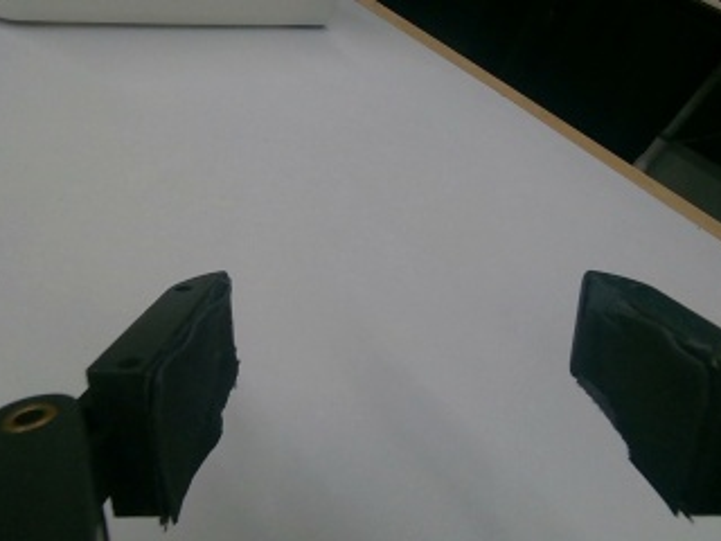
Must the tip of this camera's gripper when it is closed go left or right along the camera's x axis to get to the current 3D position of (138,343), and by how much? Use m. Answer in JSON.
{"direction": "left", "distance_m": 0.041}

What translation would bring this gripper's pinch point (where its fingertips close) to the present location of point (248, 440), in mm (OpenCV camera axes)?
(-44, 45, 42)

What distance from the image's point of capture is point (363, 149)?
30.6 cm

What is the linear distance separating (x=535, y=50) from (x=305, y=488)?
5.637 feet

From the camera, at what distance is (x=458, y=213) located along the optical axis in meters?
0.289

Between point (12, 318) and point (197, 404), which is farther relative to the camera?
point (12, 318)

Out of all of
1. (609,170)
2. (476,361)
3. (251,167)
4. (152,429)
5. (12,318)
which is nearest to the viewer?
(152,429)

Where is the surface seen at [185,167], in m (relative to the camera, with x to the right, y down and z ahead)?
(-0.086, -0.050, 0.240)

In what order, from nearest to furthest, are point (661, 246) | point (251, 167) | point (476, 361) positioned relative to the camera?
point (476, 361), point (251, 167), point (661, 246)

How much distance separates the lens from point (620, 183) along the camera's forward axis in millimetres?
395

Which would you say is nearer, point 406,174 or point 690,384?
point 690,384

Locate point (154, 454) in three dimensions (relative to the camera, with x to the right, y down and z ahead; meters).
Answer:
(-0.028, 0.025, 0.066)

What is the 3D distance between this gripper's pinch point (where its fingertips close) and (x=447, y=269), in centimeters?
14.0

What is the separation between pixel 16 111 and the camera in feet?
0.758

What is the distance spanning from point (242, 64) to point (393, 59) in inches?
5.99

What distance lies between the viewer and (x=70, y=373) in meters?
0.152

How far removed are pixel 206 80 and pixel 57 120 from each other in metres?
0.100

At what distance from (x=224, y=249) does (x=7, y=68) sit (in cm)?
16.4

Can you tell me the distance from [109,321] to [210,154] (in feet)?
0.381

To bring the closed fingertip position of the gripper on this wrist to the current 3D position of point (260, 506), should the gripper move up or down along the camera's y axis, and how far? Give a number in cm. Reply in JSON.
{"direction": "down", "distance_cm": 6.0}

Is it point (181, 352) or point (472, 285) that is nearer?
point (181, 352)

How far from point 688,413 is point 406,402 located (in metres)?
0.121

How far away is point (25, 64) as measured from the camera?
259 millimetres

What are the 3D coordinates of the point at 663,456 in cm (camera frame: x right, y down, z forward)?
(4.7, 2.9, 7.5)

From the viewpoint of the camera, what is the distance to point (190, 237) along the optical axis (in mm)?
208

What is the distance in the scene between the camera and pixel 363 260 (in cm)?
23.2

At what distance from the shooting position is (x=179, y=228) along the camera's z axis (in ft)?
0.689
